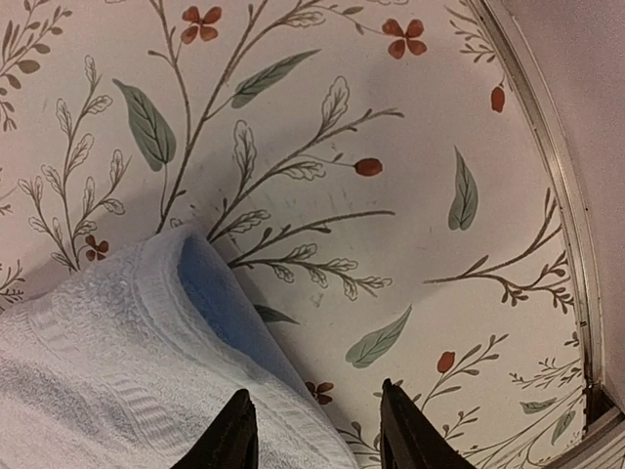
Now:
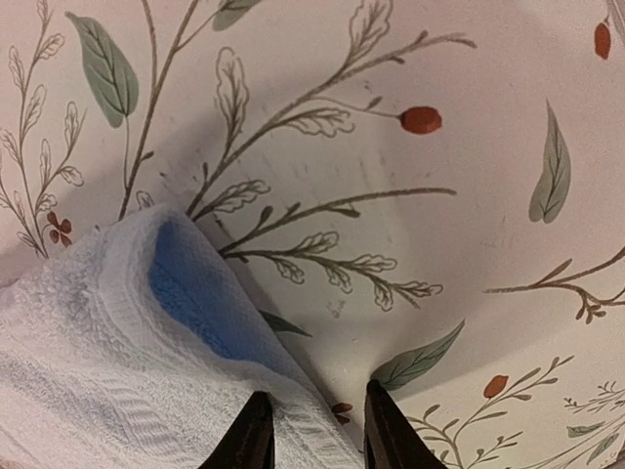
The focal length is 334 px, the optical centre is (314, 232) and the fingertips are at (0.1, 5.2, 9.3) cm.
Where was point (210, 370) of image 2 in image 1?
[213, 348]
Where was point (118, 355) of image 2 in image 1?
[139, 335]
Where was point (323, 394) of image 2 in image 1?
[303, 379]
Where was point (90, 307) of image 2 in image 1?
[125, 294]
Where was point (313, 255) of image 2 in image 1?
[300, 261]
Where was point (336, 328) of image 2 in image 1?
[317, 316]
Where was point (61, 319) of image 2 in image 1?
[97, 307]
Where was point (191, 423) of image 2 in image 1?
[194, 410]
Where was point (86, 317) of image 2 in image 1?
[120, 302]
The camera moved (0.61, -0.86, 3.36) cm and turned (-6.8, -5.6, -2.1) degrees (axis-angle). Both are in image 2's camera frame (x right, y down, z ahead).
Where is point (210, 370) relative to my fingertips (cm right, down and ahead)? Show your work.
Same point in image 1: (213, 348)
Lens distortion: significant, but it mostly cancels in the depth
With the camera's turn undone = (213, 348) rotated by (6.8, 5.6, 2.1) degrees = (247, 300)
Shift in y = 300 - 370 = -70 px
Pixels from centre = 300 - 232 = 68 px
Depth = (focal length * move down - pixels from centre * move ahead) / shift = (334 * (-0.86) - 68 * 3.36) / (-70) = (-287.24 - 228.48) / (-70) = -515.72 / (-70) = 7.4 cm
Right of the camera ≈ -2.5 cm
Down from the camera ≈ 3.4 cm
Offset = (right, down, depth) - fingertips = (-2.5, 3.4, 7.4) - (0.1, 5.2, 9.3) = (-2.6, -1.8, -1.9) cm
Would closing now pinch that exact spot? no
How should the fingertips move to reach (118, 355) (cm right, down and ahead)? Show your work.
Same point in image 1: (139, 335)
Lens distortion: too large to triangulate
Depth by eye ≈ 8.0 cm
Right of the camera ≈ -5.6 cm
Down from the camera ≈ 3.5 cm
Offset = (right, down, depth) - fingertips = (-5.6, 3.5, 8.0) - (0.1, 5.2, 9.3) = (-5.7, -1.7, -1.3) cm
Would closing now pinch that exact spot? no
